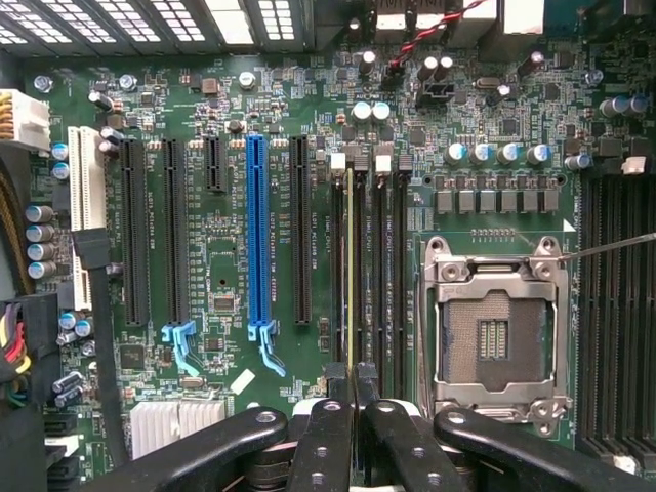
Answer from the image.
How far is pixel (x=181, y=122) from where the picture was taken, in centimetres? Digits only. 20.0
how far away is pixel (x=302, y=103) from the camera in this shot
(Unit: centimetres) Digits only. 19.9
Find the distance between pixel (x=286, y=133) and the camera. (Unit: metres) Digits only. 0.200
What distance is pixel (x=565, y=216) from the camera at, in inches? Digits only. 7.9
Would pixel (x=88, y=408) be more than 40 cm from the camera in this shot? Nope.
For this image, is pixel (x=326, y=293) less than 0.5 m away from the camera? Yep.
